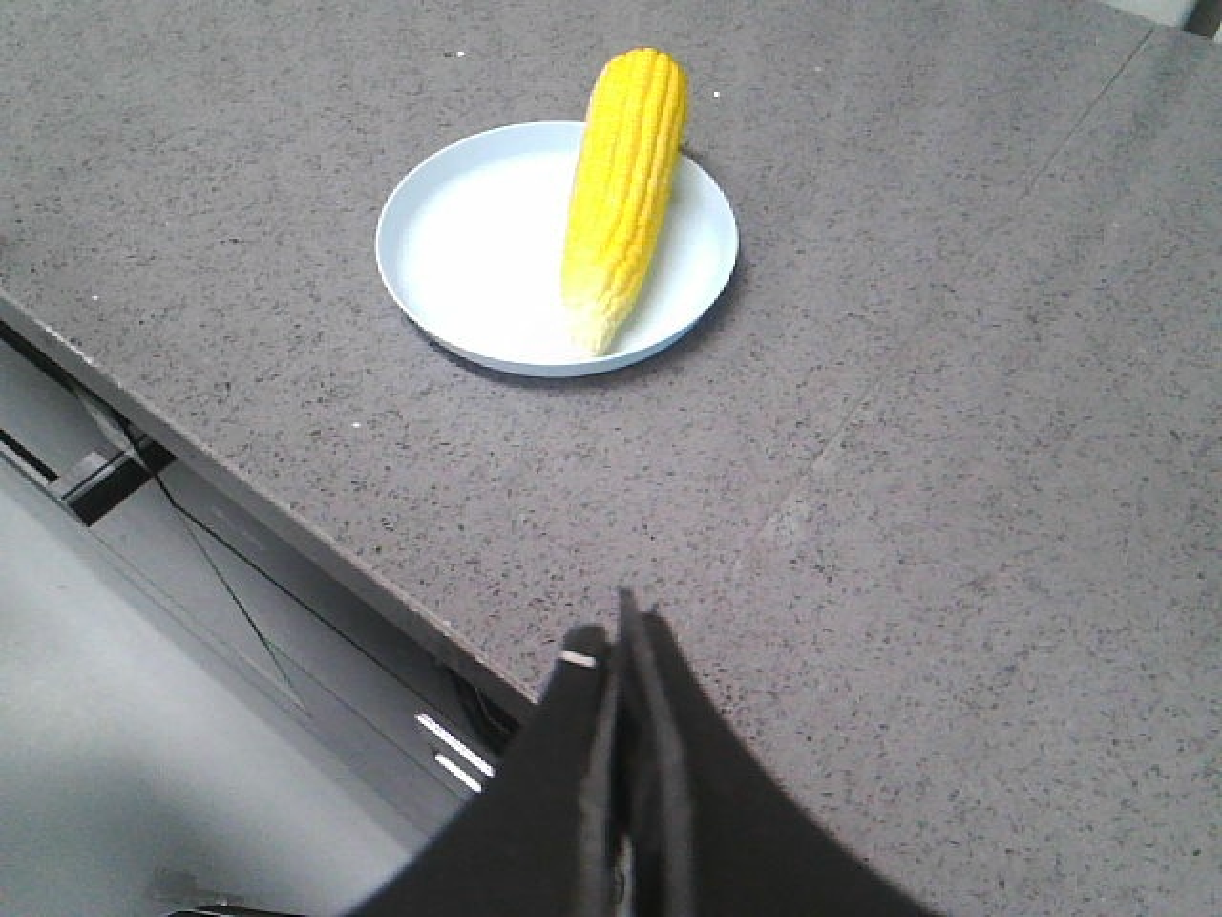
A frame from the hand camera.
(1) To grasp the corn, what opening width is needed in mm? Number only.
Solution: 46
